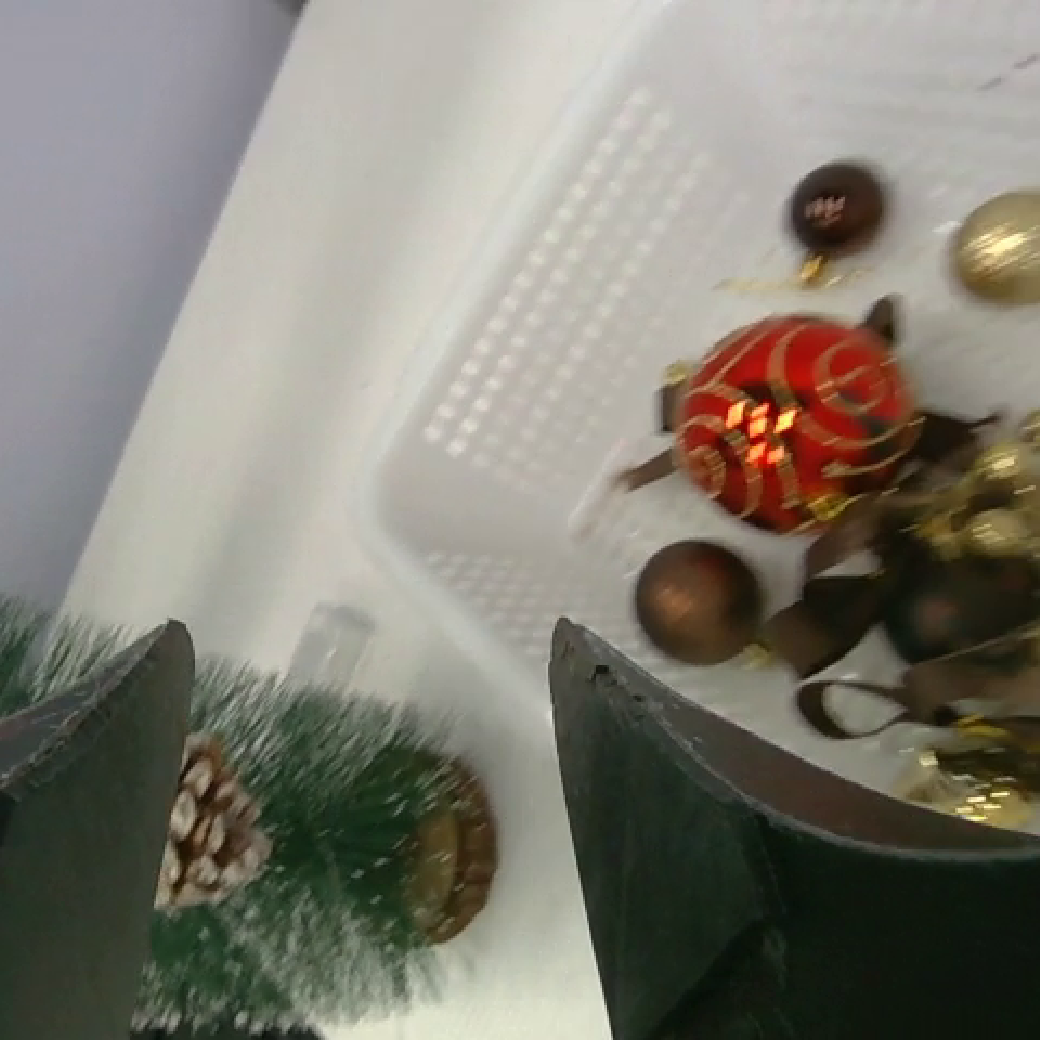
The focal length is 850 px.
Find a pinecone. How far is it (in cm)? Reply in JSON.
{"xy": [217, 850], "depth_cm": 26.3}
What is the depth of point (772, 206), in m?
0.370
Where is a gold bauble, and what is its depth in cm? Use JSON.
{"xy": [1017, 248], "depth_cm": 27.2}
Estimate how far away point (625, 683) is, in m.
0.112
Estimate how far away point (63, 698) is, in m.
0.103
